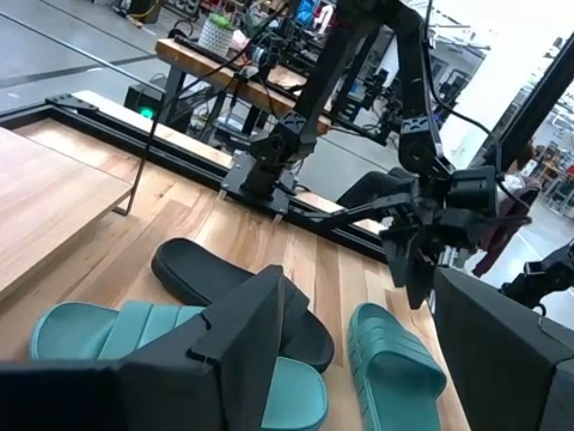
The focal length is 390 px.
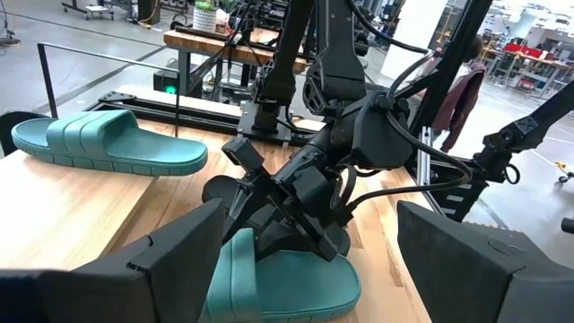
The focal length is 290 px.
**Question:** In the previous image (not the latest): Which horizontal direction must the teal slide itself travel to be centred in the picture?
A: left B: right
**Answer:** A

